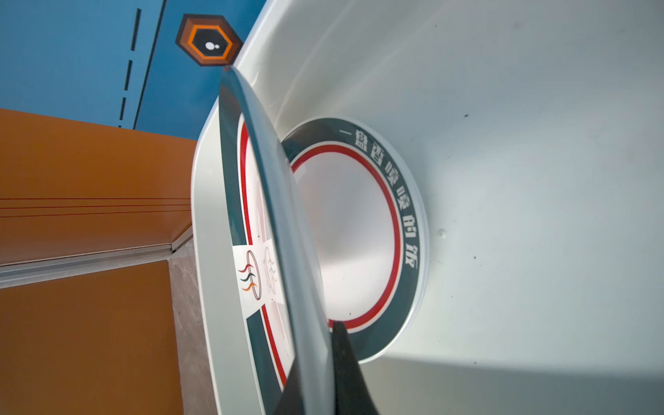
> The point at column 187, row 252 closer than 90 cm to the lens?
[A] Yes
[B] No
A
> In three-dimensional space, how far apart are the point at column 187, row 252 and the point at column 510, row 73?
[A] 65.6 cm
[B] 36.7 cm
A
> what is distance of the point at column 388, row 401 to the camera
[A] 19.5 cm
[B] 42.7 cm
A
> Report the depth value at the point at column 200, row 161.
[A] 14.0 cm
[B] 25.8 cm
B
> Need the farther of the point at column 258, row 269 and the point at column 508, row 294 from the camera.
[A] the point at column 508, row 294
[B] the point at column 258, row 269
B
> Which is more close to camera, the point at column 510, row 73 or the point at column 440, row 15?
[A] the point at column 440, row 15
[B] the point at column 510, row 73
B
